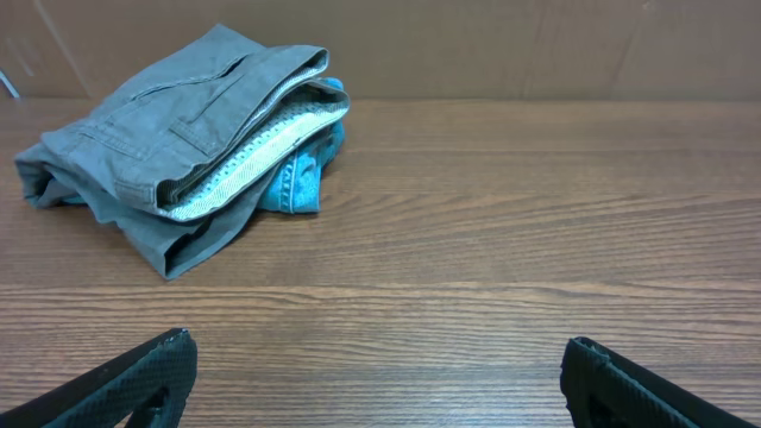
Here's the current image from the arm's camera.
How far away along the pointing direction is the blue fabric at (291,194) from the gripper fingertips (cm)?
approx. 26 cm
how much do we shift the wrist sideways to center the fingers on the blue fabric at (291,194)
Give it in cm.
left: 8 cm
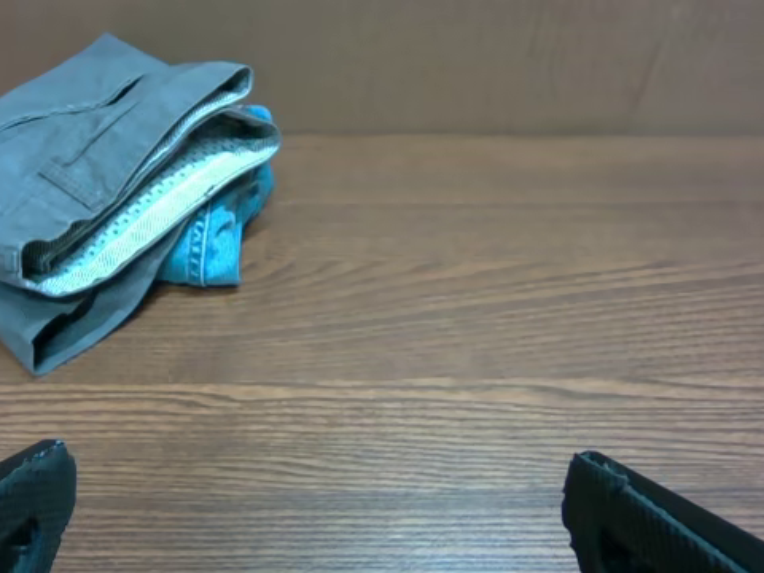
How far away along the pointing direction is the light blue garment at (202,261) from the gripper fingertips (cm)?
approx. 26 cm
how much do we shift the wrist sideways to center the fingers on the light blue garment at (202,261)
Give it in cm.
left: 8 cm
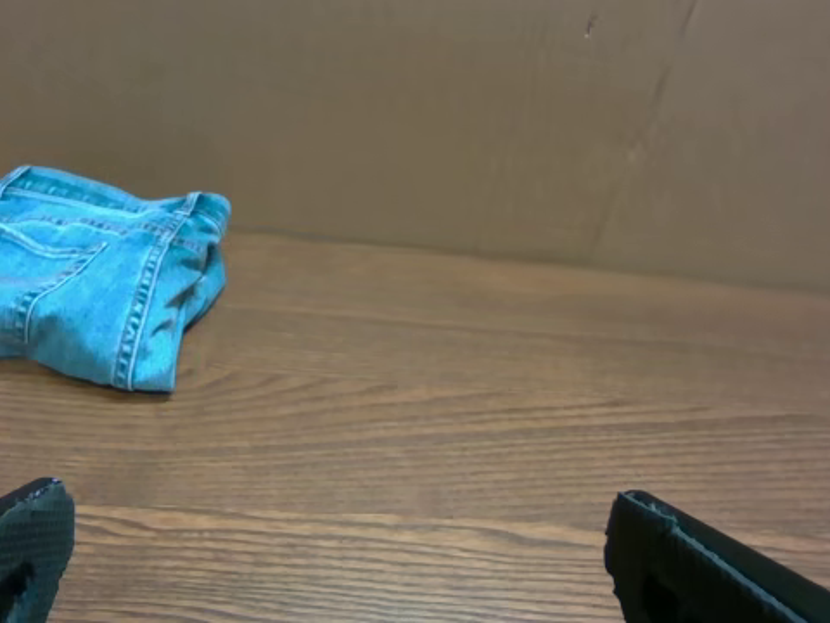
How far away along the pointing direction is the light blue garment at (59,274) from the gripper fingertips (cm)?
approx. 28 cm
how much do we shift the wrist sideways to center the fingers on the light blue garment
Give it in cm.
left: 19 cm
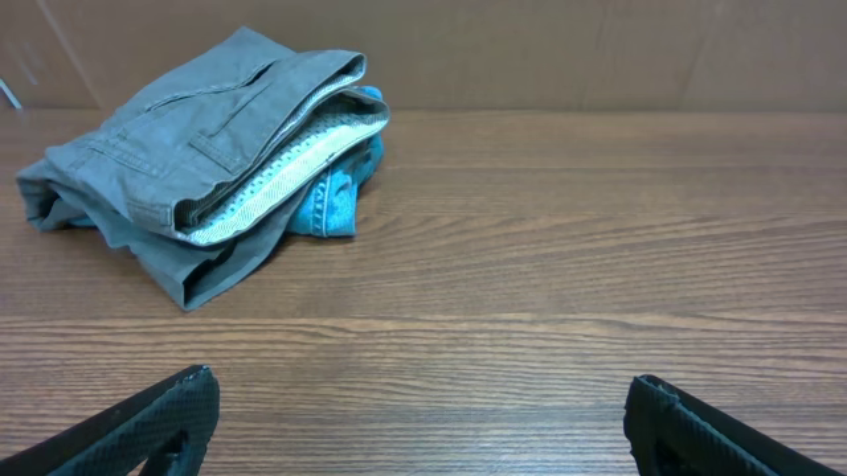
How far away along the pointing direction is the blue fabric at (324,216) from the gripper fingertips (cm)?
approx. 26 cm
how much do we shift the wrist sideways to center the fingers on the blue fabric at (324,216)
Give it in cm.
left: 8 cm
